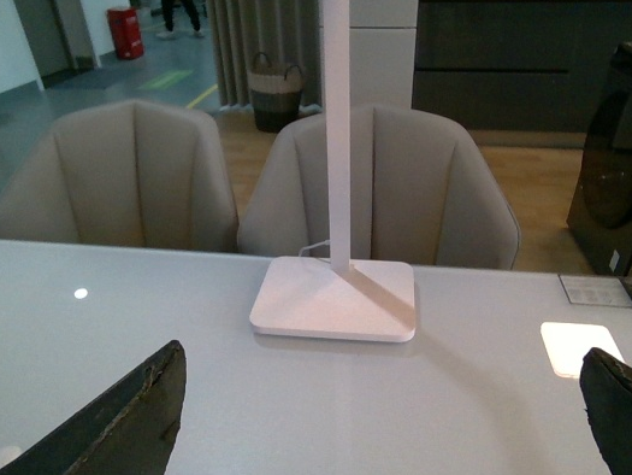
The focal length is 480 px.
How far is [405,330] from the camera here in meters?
0.603

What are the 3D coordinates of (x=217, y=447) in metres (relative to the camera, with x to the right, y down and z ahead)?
(-0.102, 0.219, 0.495)

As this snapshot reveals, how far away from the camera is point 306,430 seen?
20.07 inches

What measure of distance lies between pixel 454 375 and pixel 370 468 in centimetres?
16.1

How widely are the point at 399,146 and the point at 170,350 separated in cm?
85.9

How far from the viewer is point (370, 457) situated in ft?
1.575

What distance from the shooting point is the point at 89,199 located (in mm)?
1012

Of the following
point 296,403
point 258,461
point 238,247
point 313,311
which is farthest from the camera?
point 238,247

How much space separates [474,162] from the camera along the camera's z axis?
0.868 meters

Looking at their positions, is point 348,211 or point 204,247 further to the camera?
point 204,247

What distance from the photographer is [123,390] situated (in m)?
0.082

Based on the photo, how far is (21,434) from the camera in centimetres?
50.8

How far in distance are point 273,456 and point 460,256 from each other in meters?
0.544

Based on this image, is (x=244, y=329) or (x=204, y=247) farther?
(x=204, y=247)

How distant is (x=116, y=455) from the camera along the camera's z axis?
0.075 meters

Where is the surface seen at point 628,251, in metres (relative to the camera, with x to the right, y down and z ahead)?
(1.165, 0.051, 1.708)

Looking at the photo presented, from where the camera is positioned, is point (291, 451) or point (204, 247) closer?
point (291, 451)

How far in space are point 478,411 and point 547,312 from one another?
0.216m

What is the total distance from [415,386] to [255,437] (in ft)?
0.627

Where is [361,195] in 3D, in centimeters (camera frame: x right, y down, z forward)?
(9.1, -8.1, 94.4)

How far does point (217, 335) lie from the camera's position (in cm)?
64.1

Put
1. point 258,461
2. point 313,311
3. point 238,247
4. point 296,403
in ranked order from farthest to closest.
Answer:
1. point 238,247
2. point 313,311
3. point 296,403
4. point 258,461

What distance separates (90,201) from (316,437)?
0.745 m
